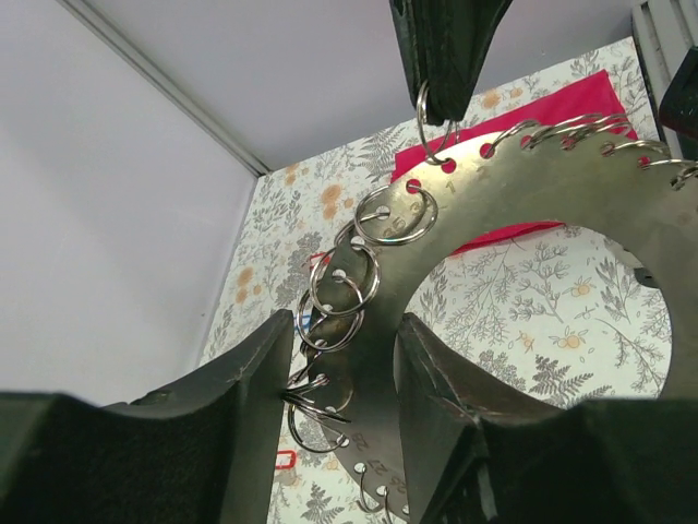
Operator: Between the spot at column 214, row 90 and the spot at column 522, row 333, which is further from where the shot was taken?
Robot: That's the spot at column 214, row 90.
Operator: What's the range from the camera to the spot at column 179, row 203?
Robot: I'd estimate 31.5 inches.
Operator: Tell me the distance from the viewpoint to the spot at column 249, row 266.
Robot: Somewhere near 31.4 inches.
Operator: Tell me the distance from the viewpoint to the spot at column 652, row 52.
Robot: The spot at column 652, row 52 sits about 20.8 inches away.
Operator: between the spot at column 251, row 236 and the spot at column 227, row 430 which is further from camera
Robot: The spot at column 251, row 236, I'd say.
